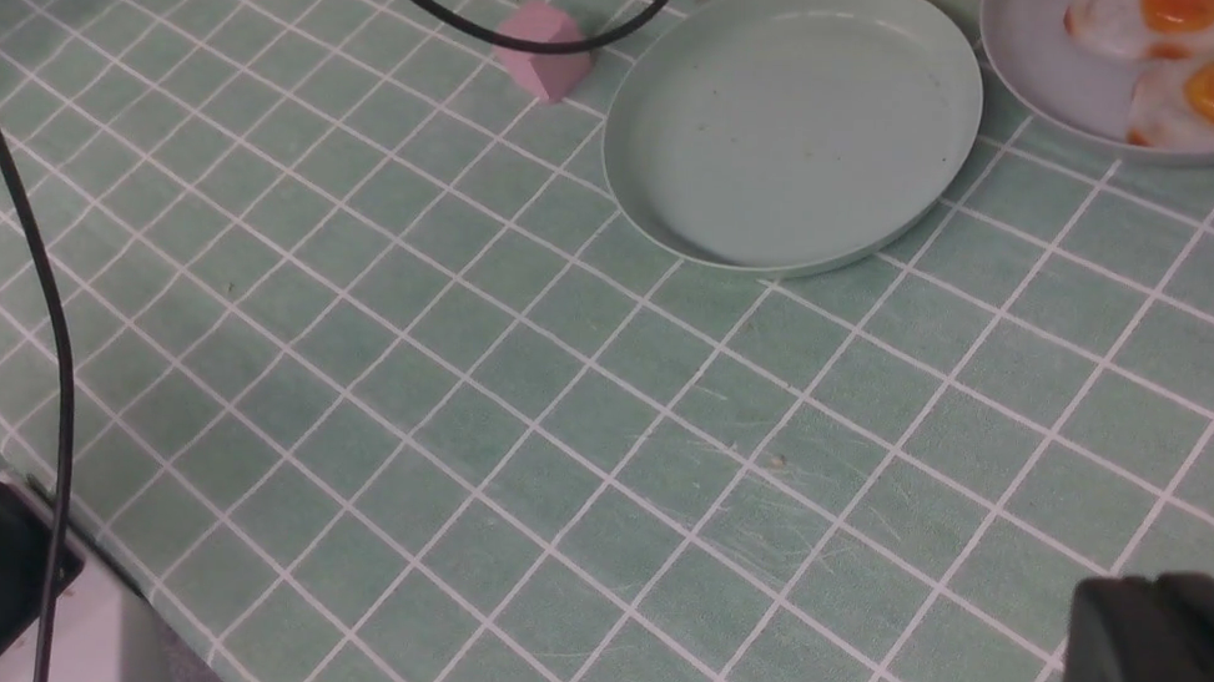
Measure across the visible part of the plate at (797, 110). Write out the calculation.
Actual size ≈ 18.6 cm
Opposite edges: (627, 214), (964, 38)
Apparent size = √((964 - 627)² + (214 - 38)²) = 380 px
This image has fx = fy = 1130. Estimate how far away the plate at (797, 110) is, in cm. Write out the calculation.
Distance = focal length · actual size / apparent size = 1130 · 18.6 / 380 = 55.3 cm
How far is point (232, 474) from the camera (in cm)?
56.0
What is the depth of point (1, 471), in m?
0.601
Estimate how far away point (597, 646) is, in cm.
46.5
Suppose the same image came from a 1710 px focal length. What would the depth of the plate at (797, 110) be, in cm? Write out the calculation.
Distance = focal length · actual size / apparent size = 1710 · 18.6 / 380 = 83.7 cm
